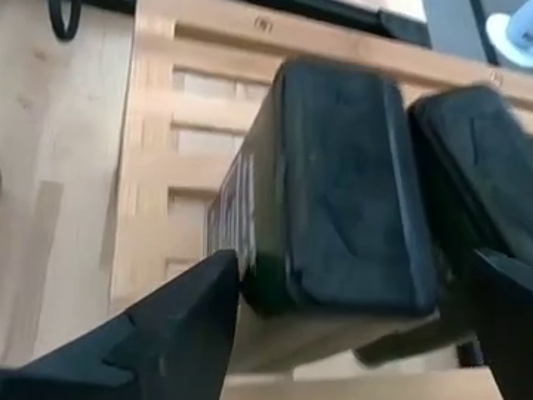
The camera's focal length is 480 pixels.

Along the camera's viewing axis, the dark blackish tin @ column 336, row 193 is 94mm out.
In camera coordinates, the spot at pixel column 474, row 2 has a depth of 2137mm.
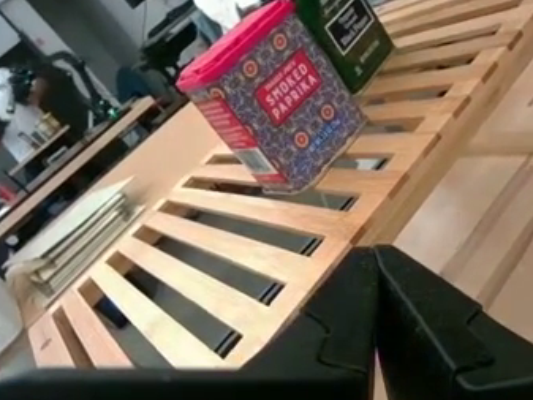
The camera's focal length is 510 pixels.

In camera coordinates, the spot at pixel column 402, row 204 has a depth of 226mm.
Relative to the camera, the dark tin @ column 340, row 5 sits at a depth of 319mm.
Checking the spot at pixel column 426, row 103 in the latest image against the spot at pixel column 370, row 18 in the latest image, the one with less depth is the spot at pixel column 426, row 103 in the latest image.
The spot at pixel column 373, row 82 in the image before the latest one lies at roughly 113mm from the camera.
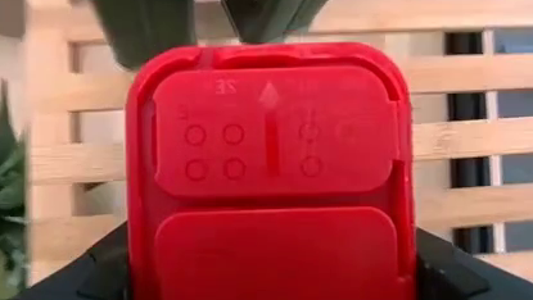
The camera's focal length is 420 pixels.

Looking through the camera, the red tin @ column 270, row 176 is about 66mm away.
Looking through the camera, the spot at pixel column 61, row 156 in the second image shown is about 3237mm away.
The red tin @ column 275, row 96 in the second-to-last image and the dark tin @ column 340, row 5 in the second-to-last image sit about 101mm from each other.
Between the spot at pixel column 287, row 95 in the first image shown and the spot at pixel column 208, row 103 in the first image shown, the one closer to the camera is the spot at pixel column 287, row 95 in the first image shown.
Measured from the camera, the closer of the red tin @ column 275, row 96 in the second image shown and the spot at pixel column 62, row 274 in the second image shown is the red tin @ column 275, row 96 in the second image shown.
